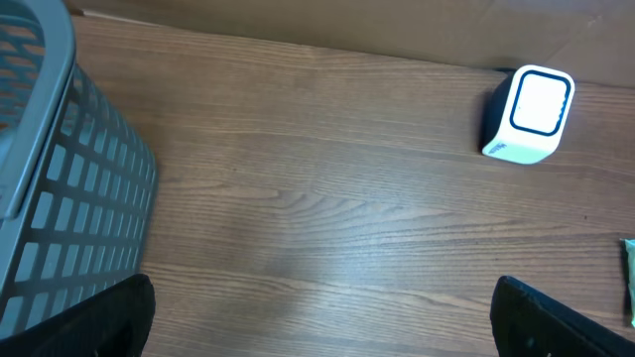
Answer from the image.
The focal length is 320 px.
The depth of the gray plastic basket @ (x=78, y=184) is twenty-eight centimetres.
